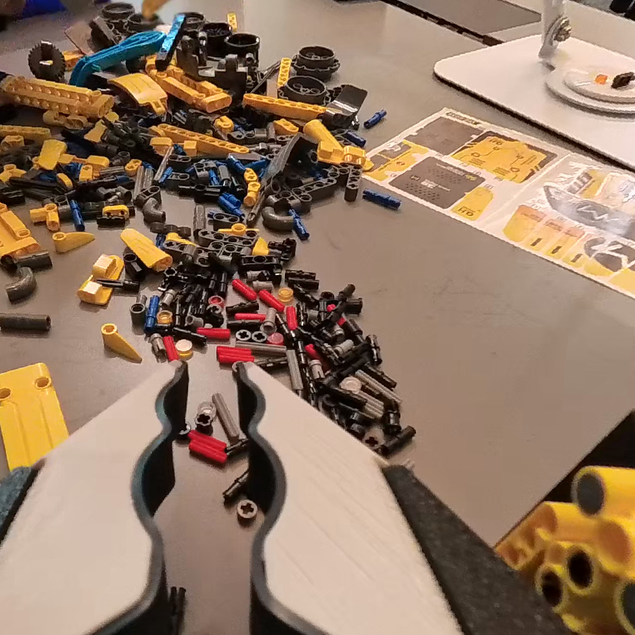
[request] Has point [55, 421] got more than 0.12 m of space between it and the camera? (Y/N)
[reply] Y
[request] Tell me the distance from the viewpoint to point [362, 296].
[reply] It's 28.3 cm away.
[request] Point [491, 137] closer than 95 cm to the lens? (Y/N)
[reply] Y
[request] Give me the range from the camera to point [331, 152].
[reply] Approximately 36.4 cm.
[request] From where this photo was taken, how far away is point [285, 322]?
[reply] Roughly 25.3 cm from the viewpoint.
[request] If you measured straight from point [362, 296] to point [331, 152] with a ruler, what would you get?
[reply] Close to 12.3 cm.
